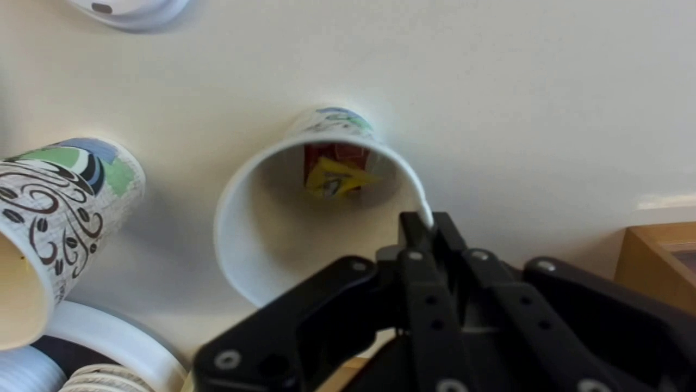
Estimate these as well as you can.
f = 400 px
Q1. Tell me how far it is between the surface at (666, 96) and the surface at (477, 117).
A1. roughly 11 cm

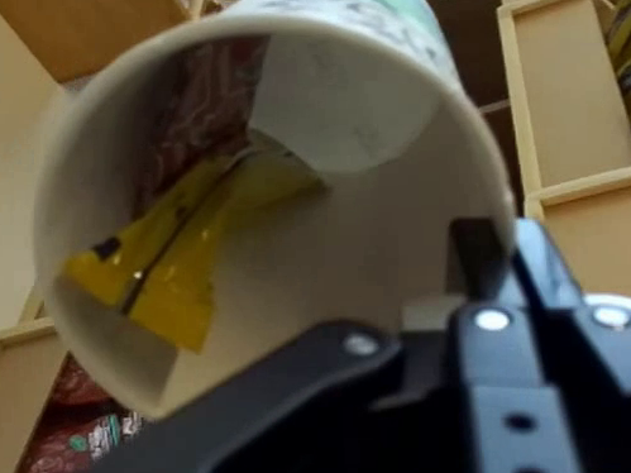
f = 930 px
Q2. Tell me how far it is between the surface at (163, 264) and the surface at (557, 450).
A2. roughly 11 cm

